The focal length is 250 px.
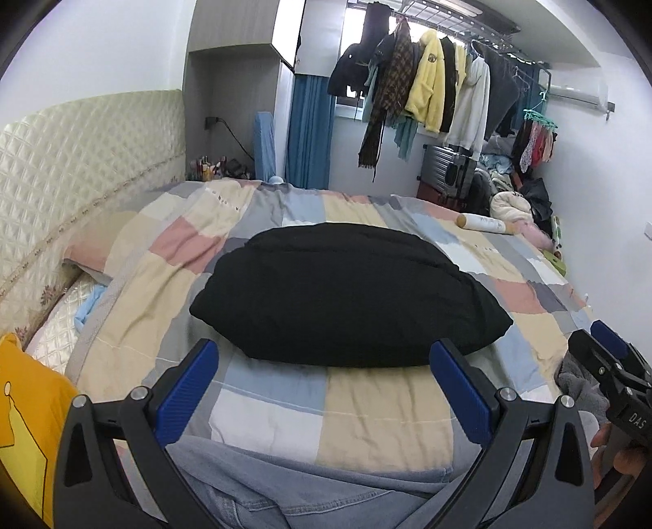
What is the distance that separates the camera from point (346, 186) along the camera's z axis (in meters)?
2.466

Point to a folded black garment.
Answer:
(346, 297)

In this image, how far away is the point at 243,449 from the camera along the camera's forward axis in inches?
9.84

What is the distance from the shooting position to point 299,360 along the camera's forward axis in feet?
1.217

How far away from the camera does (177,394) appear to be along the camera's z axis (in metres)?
0.068

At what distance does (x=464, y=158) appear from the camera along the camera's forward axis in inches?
67.63

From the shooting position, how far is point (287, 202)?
0.931m

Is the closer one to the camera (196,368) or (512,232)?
(196,368)

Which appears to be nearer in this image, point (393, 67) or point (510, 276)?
point (510, 276)

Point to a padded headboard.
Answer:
(82, 163)

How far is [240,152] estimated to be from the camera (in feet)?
4.674

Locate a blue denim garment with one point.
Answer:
[310,488]

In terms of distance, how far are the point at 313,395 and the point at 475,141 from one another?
1.712 meters

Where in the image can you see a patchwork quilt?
(391,411)

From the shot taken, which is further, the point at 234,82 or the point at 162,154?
the point at 234,82

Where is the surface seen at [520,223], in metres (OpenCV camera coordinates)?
(1.591, -0.360, 1.530)

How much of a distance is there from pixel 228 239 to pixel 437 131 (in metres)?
1.292

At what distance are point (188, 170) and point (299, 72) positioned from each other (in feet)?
4.424

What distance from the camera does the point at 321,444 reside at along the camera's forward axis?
29.4 cm

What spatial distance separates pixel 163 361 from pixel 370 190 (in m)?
2.496

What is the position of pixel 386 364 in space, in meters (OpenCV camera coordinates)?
(0.106, 0.161, 0.389)
